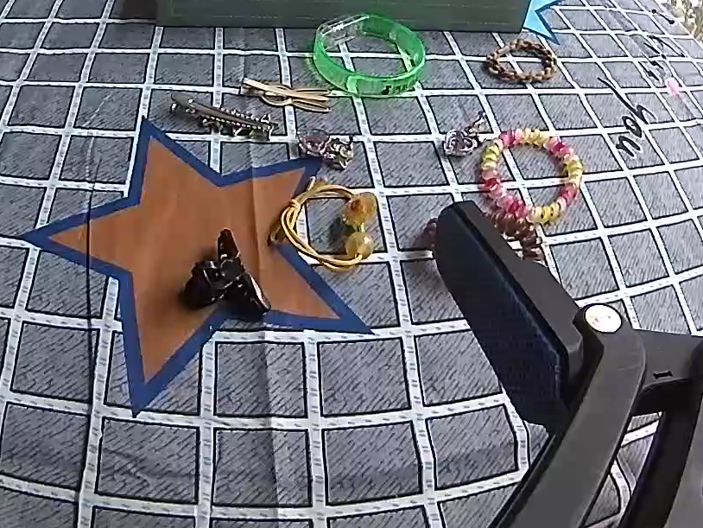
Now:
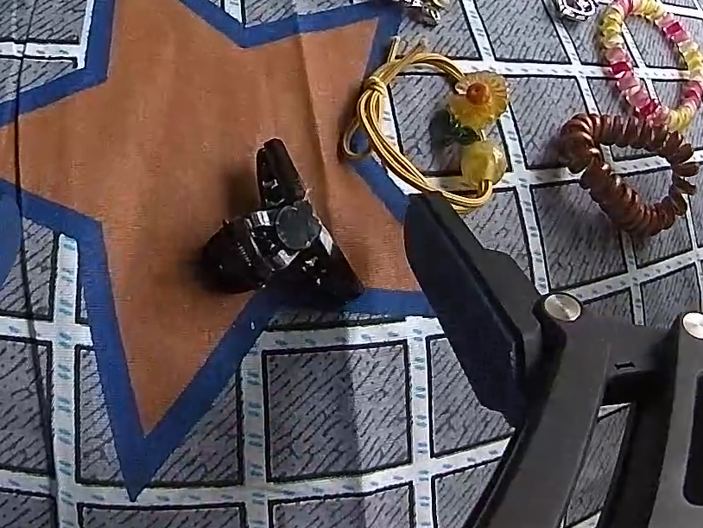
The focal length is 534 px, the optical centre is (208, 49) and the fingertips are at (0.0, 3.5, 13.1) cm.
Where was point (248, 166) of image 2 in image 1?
[213, 247]
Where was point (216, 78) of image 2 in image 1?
[201, 202]
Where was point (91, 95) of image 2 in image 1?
[130, 210]
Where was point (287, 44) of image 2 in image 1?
[244, 184]
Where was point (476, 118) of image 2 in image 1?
[355, 220]
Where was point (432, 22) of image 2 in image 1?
[341, 167]
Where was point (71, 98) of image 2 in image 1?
[119, 212]
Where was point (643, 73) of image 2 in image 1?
[518, 185]
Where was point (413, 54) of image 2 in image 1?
[321, 187]
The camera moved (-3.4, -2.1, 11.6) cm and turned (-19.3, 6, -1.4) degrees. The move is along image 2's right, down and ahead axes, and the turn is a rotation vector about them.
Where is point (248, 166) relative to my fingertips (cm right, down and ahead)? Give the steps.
Match in image 1: (213, 247)
Lens distortion: too large to triangulate
Estimated depth: about 13.6 cm
Right of the camera = (x - centre x) * depth / focal length = (248 - 208) * 13.6 / 534 = 1.0 cm
Down from the camera = (y - centre y) * depth / focal length = (166 - 49) * 13.6 / 534 = 3.0 cm
From the fingertips = (right, down, depth) - fingertips = (1.0, 3.0, 13.6) - (0.0, 3.5, 13.1) = (1.0, -0.5, 0.5) cm
Is that point where the fingertips would close? maybe
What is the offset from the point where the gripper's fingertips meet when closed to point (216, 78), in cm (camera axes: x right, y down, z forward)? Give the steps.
Match in image 1: (201, 202)
Lens distortion: small
With the camera's turn undone = (201, 202) rotated by (19.3, -6, 1.4) degrees = (144, 17)
Parallax in x = 144 - 216 = -72 px
Pixels from centre = 144 - 208 = -64 px
Depth = (focal length * move right - pixels from centre * move ahead) / parallax = (534 * (-3.4) - (-64) * 11.6) / (-72) = (-1815.6 - (-742.4)) / (-72) = -1073.2 / (-72) = 14.9 cm
Right of the camera = (x - centre x) * depth / focal length = (216 - 208) * 14.9 / 534 = 0.2 cm
Down from the camera = (y - centre y) * depth / focal length = (78 - 49) * 14.9 / 534 = 0.8 cm
From the fingertips = (right, down, depth) - fingertips = (0.2, 0.8, 14.9) - (0.0, 3.5, 13.1) = (0.2, -2.7, 1.8) cm
Is that point where the fingertips would close? no
